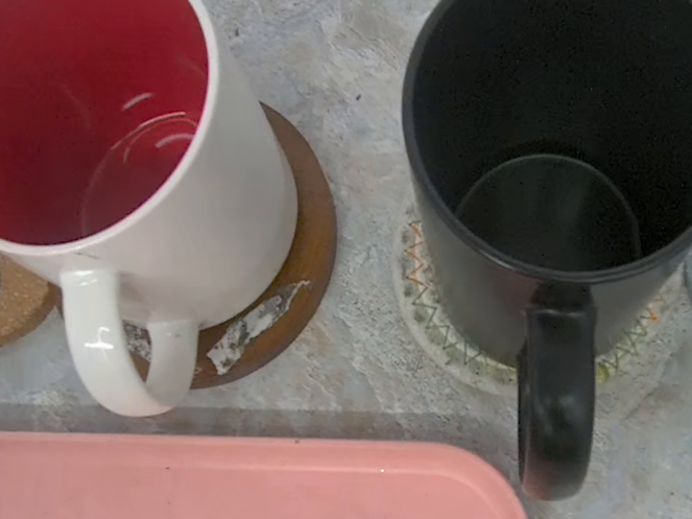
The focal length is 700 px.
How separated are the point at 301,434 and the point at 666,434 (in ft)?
0.442

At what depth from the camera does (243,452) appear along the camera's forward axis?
0.852ft

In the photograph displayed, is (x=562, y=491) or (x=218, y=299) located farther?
(x=218, y=299)

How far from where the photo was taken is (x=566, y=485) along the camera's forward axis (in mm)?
173

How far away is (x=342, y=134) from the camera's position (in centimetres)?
30.2

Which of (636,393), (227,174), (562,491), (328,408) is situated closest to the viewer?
(562,491)

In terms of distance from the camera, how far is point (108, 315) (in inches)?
8.21

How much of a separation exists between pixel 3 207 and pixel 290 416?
11.0 cm

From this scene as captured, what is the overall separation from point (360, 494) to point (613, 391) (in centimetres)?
9.9

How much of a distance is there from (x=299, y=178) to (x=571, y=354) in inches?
5.77

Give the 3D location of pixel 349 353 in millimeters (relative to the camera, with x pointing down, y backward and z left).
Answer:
(34, -270, -2)

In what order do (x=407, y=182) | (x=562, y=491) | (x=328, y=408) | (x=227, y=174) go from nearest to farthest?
(x=562, y=491) < (x=227, y=174) < (x=328, y=408) < (x=407, y=182)

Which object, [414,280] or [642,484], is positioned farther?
[414,280]

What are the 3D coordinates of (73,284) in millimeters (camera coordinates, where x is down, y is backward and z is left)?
(8, -209, 72)

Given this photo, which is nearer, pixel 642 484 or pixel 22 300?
pixel 642 484

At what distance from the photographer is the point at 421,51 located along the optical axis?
181 mm

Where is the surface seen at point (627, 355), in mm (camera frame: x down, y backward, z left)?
(32, -241, -102)

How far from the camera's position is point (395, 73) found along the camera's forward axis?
0.307 metres

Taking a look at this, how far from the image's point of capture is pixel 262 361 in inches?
10.70

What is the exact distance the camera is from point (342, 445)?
0.245 meters

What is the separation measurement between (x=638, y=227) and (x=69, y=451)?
0.224 meters

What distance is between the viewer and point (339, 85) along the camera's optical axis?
31.0 centimetres
